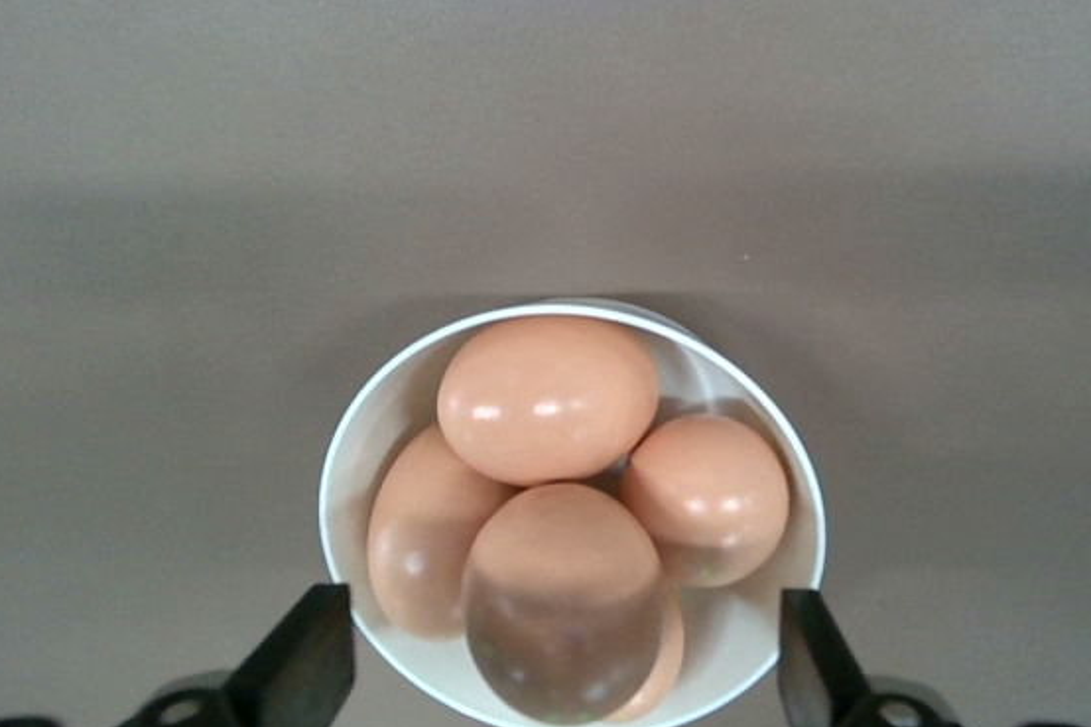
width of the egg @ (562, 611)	0.042 m.
